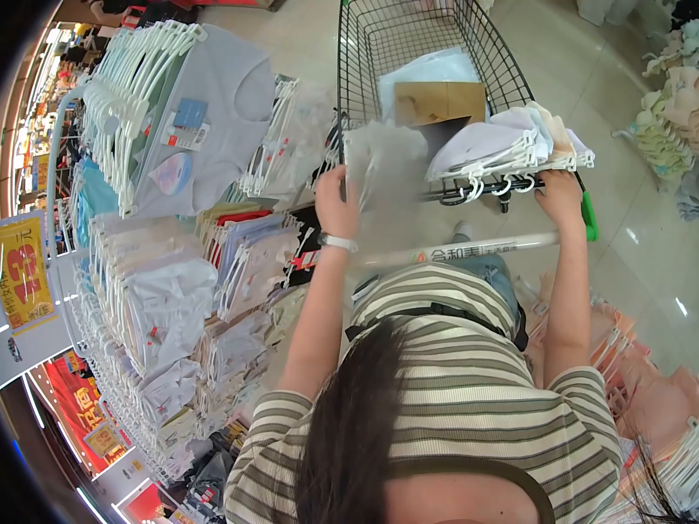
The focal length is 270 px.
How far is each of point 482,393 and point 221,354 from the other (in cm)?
90.7

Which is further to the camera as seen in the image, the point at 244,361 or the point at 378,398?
the point at 244,361

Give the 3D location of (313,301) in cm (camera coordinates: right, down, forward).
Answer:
(-5.8, 6.3, 42.8)

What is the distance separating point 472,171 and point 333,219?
0.866 feet

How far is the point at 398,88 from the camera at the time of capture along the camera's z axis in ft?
2.724

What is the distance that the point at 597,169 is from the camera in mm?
881

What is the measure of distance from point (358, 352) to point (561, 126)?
515 millimetres

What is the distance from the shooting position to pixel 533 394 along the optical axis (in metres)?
0.181

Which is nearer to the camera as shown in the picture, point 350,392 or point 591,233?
point 350,392

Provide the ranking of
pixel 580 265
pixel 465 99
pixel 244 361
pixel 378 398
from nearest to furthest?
pixel 378 398, pixel 580 265, pixel 465 99, pixel 244 361

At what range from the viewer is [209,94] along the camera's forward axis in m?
0.289

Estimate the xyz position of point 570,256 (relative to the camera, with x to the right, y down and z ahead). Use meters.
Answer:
(0.333, -0.006, 0.308)

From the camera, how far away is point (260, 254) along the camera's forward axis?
0.702m

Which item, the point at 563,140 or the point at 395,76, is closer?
the point at 563,140

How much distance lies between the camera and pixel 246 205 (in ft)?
2.607

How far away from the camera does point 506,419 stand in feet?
0.549

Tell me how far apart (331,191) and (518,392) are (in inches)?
15.11

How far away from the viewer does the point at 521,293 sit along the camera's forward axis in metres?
1.190

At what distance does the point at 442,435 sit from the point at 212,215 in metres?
0.703

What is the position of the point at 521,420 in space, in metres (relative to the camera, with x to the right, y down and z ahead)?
(0.138, 0.137, 0.162)

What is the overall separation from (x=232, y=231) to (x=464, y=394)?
2.170ft

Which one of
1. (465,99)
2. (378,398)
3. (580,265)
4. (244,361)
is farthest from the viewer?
(244,361)

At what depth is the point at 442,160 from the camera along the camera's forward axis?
0.539m
